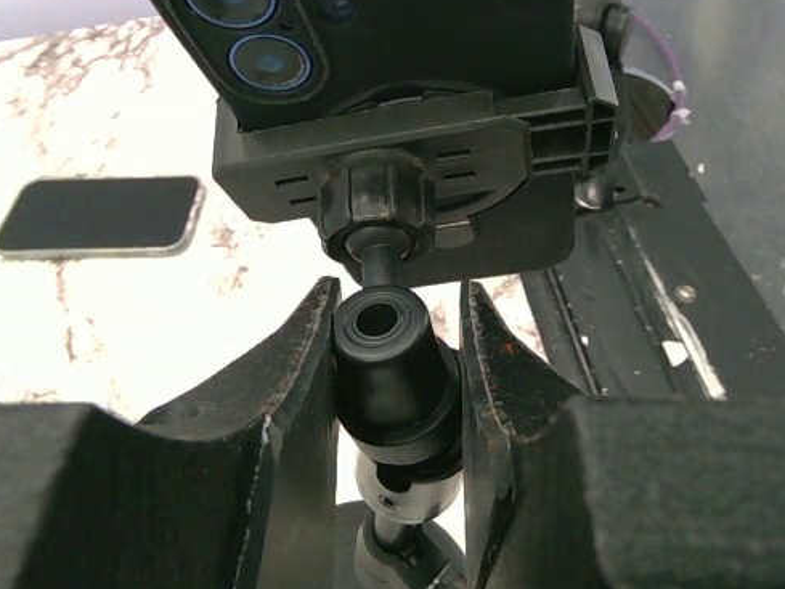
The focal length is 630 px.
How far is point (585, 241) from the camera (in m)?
0.44
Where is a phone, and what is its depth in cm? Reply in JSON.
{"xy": [60, 217], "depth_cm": 47.7}
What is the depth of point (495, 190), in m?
0.15
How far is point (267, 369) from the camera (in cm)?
9.2
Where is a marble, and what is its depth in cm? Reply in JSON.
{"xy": [119, 336], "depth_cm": 41.9}
